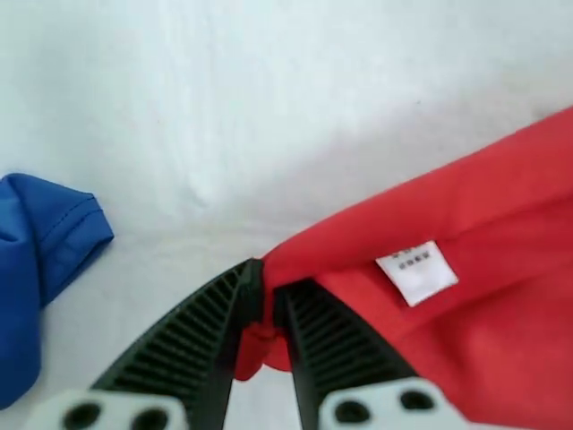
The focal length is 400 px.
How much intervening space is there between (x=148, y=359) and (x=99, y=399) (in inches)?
0.59

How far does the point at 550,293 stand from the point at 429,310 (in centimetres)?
3.7

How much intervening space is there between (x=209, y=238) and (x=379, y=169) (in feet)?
0.22

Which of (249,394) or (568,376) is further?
(249,394)

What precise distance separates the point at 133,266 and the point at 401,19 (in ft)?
0.44

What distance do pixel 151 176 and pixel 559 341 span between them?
0.15 m

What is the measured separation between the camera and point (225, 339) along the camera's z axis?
9.9 centimetres

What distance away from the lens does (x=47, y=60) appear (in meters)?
0.16

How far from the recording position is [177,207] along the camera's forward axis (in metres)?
0.15

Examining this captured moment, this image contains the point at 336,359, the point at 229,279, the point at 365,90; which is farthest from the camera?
the point at 365,90

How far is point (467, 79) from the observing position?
0.14 metres

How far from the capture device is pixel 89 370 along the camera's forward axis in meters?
0.16

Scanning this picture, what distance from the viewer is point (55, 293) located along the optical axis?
0.16 meters

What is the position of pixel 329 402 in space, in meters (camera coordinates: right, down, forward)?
(0.008, 0.034, 0.074)

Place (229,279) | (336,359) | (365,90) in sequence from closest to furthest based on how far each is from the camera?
1. (336,359)
2. (229,279)
3. (365,90)

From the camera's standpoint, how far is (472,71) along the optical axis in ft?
0.45

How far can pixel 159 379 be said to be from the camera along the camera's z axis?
83 mm

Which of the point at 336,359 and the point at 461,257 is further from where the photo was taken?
the point at 461,257

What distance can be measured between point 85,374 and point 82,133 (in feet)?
0.32

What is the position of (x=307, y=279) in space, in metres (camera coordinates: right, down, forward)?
(0.006, 0.020, 0.127)

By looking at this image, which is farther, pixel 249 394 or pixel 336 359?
pixel 249 394

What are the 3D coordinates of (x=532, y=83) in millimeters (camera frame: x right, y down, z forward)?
(81, -43, 134)

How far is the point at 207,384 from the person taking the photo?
0.274 feet
